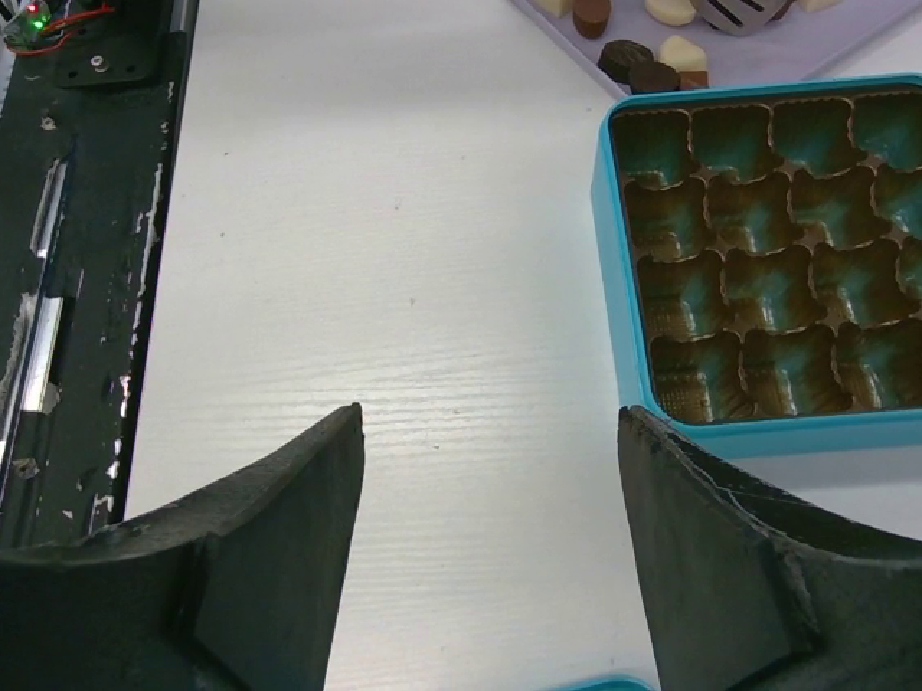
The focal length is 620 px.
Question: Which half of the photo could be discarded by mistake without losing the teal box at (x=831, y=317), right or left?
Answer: left

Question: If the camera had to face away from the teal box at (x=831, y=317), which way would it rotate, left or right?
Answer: left

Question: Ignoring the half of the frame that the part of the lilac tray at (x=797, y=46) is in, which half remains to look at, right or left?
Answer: left

